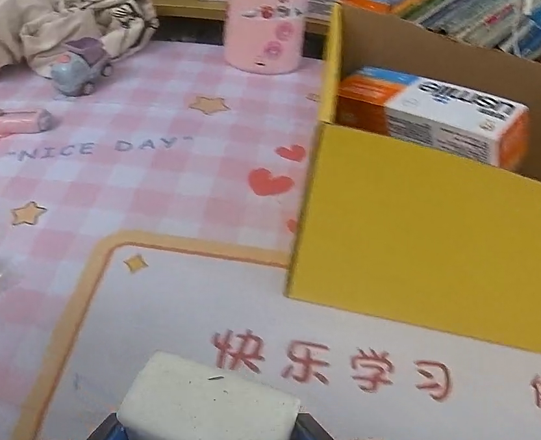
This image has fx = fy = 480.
Operator: Between pixel (441, 162) and pixel (378, 114), which is nearer the lens?
Robot: pixel (441, 162)
Operator: Please tell me whether pixel (118, 279) or pixel (482, 75) is farther from the camera.
Robot: pixel (482, 75)
Operator: In this picture, how far from the camera is pixel (440, 238)?
Robot: 9.2in
Operator: How far apart, point to point, are pixel (118, 279) and pixel (441, 162)?
Robot: 7.6in
Operator: When you look at this picture and think about how far things are from the camera, which would you say is nearer, pixel (54, 98) or pixel (334, 312)?
Robot: pixel (334, 312)
